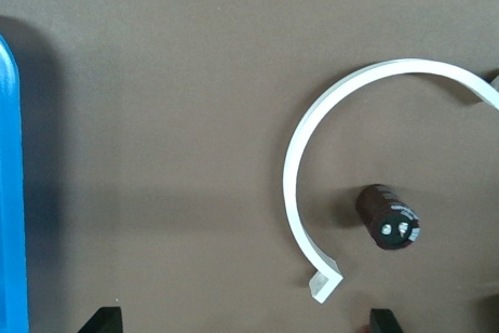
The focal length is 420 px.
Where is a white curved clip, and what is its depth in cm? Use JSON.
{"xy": [498, 93], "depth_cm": 25.4}
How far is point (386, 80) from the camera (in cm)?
27.6
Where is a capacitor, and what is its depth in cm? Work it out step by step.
Position in the image: (390, 221)
Edge pixels: (369, 233), (401, 202)
Span in pixels = √((401 − 369)² + (233 − 202)²) = 45 px
True span ≈ 2.7 cm
Distance from the camera = focal length × true span / span in pixels = 420 × 2.7 / 45 = 25.2 cm
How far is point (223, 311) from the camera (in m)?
0.322
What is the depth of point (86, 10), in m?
0.262
